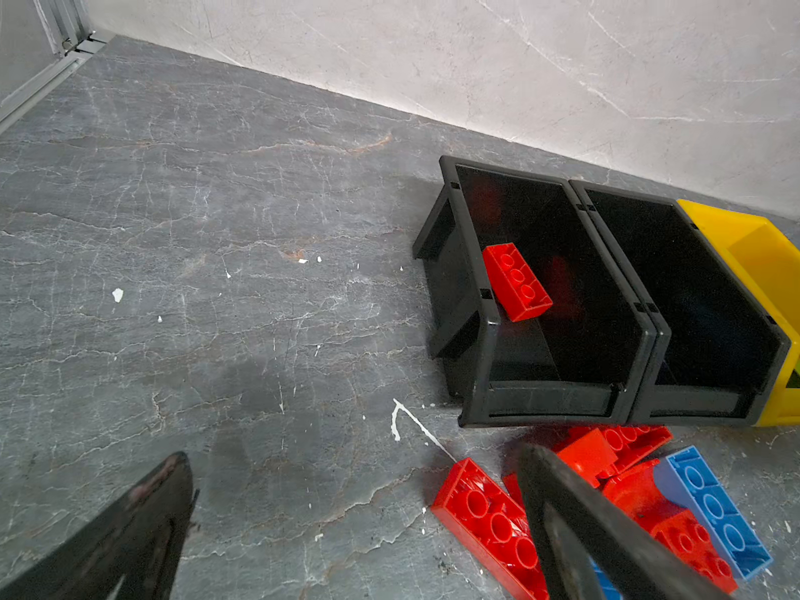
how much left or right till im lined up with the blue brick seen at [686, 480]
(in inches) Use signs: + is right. 8.8
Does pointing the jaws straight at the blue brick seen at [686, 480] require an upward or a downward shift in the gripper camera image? down
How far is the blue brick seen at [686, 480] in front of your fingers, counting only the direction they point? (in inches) 3.3
